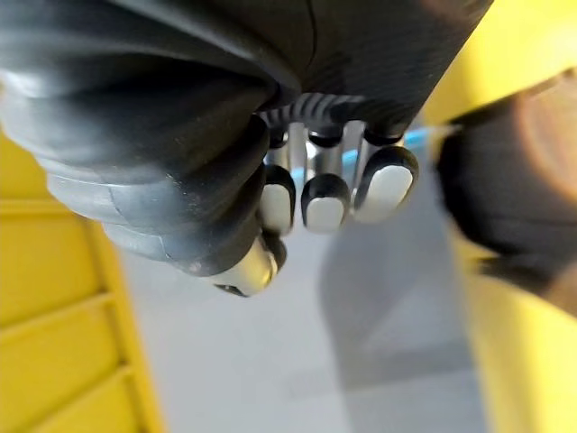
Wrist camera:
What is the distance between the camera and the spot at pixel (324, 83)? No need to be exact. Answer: Close to 7 cm.
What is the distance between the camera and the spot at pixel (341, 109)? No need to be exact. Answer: Close to 8 cm.
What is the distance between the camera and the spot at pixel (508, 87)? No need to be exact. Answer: Close to 19 cm.
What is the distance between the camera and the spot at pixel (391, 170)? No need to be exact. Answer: Close to 10 cm.
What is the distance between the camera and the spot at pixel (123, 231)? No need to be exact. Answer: Close to 6 cm.
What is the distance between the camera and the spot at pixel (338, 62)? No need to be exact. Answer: Close to 6 cm.
